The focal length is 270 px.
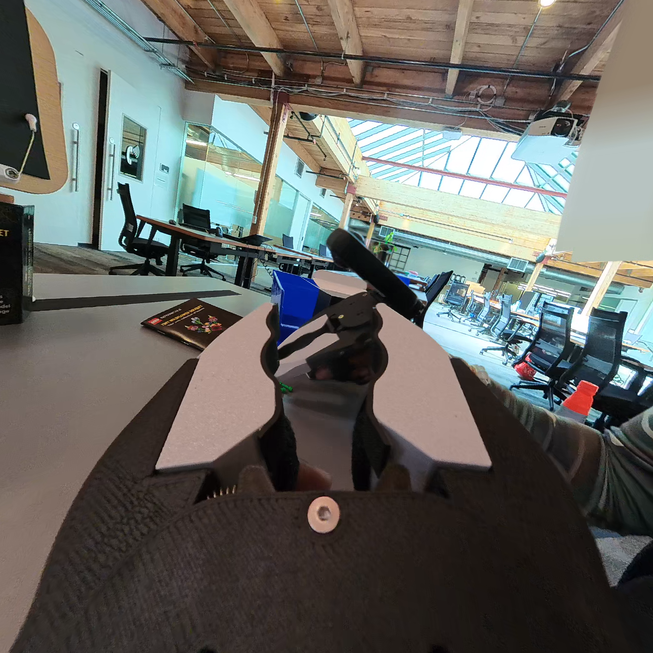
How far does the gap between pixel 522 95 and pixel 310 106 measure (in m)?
2.838

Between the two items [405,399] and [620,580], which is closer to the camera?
[405,399]

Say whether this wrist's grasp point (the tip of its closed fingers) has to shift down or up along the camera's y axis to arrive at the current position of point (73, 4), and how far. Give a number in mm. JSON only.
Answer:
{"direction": "up", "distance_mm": 3836}

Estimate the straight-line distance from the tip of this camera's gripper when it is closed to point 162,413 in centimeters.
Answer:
8.9

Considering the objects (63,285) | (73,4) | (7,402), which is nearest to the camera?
(7,402)

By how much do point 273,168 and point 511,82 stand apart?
3.410 meters

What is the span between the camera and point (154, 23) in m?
3.984

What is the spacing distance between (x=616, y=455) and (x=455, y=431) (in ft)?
1.281

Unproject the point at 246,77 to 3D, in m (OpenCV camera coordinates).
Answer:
(-1.278, -3.987, 4.391)

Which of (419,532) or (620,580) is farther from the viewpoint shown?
(620,580)

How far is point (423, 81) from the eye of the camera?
3.688m

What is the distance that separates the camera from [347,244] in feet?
0.828

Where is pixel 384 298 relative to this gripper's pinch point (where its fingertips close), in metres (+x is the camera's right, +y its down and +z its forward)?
(0.062, -0.020, 0.146)

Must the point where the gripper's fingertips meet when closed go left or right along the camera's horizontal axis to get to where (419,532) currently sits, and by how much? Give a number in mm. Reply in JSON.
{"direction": "right", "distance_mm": 17}

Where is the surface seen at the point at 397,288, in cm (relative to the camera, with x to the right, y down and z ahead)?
(7.3, -3.9, 28.0)

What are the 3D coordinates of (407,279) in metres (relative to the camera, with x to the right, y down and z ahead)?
(0.581, -0.333, 1.953)

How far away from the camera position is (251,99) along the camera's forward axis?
4.544 metres

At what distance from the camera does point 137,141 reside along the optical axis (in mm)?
4383

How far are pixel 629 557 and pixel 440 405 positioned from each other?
4.721 feet

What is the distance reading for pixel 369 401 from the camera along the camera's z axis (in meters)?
0.082

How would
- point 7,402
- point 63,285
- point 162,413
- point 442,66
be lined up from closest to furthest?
1. point 162,413
2. point 7,402
3. point 63,285
4. point 442,66

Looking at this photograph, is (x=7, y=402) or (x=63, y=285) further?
(x=63, y=285)

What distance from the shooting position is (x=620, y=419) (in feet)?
6.379

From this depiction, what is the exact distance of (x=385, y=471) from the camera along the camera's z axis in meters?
0.060

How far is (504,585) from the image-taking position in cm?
4.1

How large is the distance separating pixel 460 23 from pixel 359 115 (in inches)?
67.39
